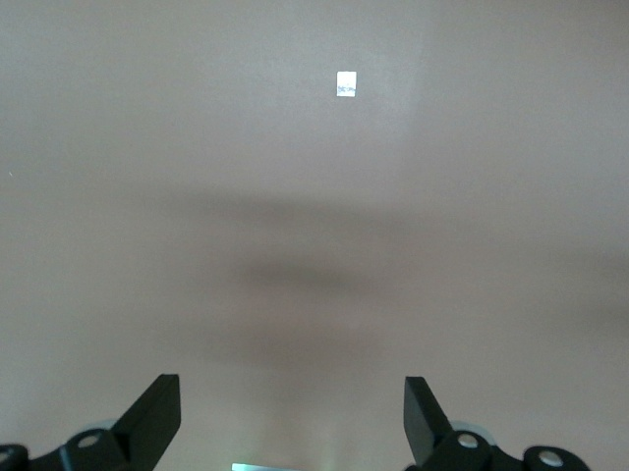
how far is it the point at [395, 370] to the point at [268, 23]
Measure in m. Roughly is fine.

0.54 metres

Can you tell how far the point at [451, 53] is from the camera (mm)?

479 millimetres

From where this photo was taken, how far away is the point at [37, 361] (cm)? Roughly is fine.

62 centimetres

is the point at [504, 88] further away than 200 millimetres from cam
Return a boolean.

True

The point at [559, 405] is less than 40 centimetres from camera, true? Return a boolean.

False

